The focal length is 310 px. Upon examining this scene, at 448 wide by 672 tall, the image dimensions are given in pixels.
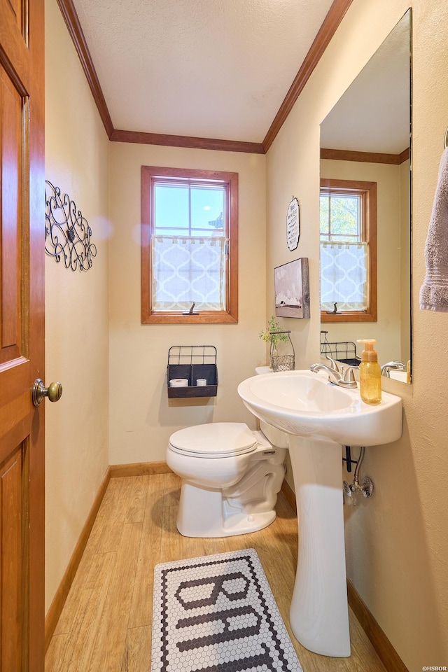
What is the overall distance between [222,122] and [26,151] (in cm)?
180

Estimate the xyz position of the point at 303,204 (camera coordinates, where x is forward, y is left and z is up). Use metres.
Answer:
(1.73, -0.44, 0.73)

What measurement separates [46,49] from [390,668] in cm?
246

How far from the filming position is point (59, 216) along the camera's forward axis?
4.16 feet

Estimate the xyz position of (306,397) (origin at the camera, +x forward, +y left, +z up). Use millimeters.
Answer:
(1407, -370, -279)

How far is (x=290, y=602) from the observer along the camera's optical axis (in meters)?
1.30

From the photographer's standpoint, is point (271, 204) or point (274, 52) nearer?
point (274, 52)

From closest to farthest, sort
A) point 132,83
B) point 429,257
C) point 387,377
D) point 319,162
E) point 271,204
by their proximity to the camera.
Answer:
point 429,257 → point 387,377 → point 319,162 → point 132,83 → point 271,204

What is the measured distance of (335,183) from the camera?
1.40 meters

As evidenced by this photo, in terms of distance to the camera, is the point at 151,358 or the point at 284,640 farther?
the point at 151,358

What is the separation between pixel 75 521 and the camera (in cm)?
148

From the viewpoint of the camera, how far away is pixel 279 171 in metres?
2.13

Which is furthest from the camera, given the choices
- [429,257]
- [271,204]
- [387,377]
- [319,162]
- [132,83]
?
[271,204]

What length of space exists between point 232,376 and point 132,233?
132 cm

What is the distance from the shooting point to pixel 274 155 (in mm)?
2229

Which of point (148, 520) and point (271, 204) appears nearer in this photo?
point (148, 520)

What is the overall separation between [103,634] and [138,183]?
253 centimetres

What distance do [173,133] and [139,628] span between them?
9.22 ft

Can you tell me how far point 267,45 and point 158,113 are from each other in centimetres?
82

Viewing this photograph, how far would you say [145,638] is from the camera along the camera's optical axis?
1162 mm

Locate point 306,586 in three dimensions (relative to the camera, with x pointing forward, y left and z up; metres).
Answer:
(1.15, -0.30, -0.92)

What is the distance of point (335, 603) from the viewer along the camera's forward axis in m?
1.10

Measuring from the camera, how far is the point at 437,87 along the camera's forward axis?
86 cm
